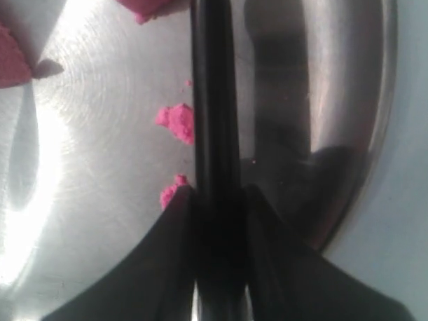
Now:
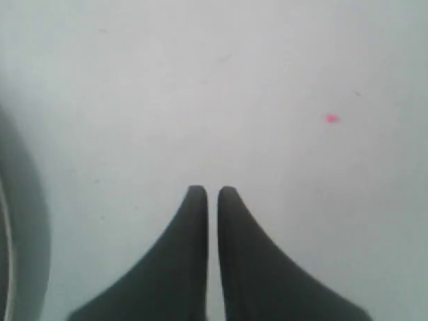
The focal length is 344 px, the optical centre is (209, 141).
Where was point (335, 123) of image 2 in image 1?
out of view
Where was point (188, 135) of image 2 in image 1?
out of view
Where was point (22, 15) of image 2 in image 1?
out of view
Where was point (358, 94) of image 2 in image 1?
out of view
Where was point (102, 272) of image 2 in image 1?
[425, 216]
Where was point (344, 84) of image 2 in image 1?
out of view
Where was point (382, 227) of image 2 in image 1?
out of view
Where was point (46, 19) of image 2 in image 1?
out of view
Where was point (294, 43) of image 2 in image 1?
out of view
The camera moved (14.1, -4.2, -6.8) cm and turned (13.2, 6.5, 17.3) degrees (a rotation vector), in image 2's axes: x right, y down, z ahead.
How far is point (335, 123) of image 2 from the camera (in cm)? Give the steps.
Same point in image 1: out of view, so can't triangulate
Depth ≈ 20.3 cm
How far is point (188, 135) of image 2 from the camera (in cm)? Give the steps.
Same point in image 1: out of view, so can't triangulate
Depth ≈ 20.7 cm
